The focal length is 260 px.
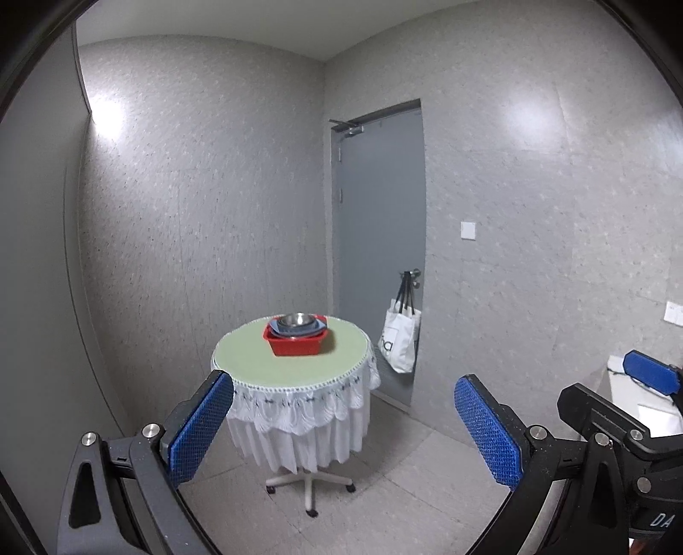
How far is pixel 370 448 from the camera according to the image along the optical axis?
1409 mm

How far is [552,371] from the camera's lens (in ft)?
3.175

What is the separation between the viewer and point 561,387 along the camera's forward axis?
0.928 metres

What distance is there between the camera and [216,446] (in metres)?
1.310

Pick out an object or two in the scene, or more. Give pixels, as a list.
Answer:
- grey door (380, 239)
- steel bowl (298, 319)
- small round table (290, 363)
- white tote bag (400, 340)
- red basin (298, 343)

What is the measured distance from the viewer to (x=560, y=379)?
0.934 meters
